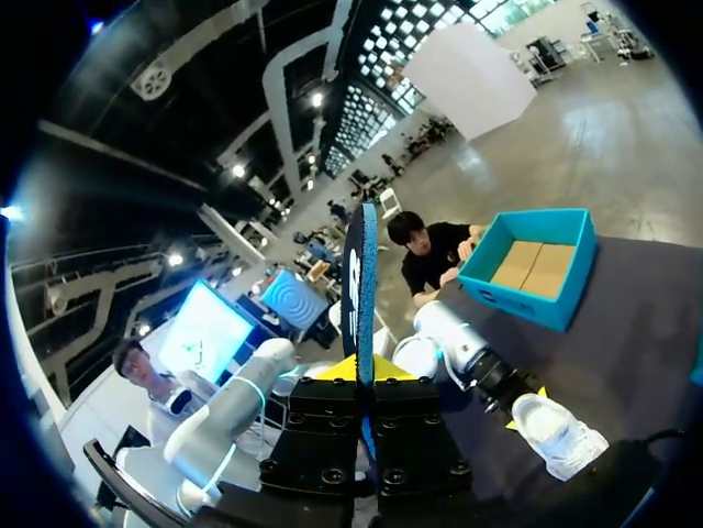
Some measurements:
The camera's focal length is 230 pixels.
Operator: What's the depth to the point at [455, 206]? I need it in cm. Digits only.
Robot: 341
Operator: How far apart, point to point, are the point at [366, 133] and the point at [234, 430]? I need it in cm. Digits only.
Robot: 782
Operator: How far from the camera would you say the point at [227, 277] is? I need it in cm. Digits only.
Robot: 593
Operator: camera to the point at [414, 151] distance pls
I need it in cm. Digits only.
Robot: 644
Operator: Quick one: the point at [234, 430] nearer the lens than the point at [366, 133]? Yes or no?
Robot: yes
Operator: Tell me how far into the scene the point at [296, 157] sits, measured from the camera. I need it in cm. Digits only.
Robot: 643
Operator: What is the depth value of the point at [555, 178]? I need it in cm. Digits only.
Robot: 177
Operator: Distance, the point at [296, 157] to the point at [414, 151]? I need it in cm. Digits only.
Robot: 373
